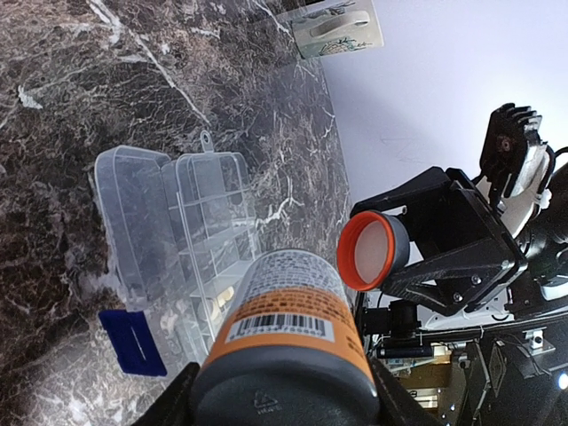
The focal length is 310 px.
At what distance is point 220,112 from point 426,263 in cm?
17.5

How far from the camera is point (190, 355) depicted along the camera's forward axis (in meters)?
0.156

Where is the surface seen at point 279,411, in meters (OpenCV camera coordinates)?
(0.001, 0.047, 0.062)

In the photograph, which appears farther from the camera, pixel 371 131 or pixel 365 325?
pixel 371 131

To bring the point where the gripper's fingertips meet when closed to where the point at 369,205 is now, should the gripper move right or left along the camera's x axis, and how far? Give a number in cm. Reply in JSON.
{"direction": "right", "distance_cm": 6.0}

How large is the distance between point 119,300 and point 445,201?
22.0 cm

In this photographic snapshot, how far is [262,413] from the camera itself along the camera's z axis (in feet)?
0.206

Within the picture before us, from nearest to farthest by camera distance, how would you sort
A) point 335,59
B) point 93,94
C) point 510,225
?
point 93,94, point 510,225, point 335,59

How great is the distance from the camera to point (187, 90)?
0.597 ft

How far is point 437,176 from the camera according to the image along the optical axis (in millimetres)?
204

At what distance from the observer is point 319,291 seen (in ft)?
0.323

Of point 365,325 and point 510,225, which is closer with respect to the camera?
point 510,225

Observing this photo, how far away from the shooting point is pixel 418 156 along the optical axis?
69.2cm

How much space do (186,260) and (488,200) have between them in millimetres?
211

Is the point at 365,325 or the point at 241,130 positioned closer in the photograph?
the point at 241,130

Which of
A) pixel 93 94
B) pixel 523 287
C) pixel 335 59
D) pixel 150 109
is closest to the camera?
pixel 93 94

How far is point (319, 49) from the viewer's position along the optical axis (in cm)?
44.9

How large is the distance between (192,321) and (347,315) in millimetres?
103

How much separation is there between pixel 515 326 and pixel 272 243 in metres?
0.940

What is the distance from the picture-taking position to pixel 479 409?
68.6 centimetres

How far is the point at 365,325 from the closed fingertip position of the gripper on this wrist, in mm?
604

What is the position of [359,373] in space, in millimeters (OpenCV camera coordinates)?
(20, 38, 64)

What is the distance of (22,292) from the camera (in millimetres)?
79

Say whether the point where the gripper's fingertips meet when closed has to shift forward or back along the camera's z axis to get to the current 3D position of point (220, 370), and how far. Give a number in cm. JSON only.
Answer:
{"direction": "back", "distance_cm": 2.8}

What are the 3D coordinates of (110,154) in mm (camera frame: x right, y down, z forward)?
(-76, -27, 124)

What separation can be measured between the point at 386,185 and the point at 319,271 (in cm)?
68.9

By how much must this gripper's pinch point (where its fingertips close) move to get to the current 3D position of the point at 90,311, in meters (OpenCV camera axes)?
(-0.079, -0.014, 0.012)
